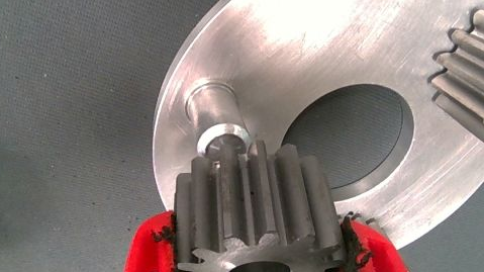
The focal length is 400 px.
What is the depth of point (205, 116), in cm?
10.7
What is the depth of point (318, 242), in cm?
8.4
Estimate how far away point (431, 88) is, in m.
0.13
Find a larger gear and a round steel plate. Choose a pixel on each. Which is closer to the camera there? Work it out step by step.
Larger gear: pixel (261, 239), depth: about 7.9 cm
Round steel plate: pixel (336, 16), depth: about 11.4 cm
Depths: 7.9 < 11.4
Answer: larger gear
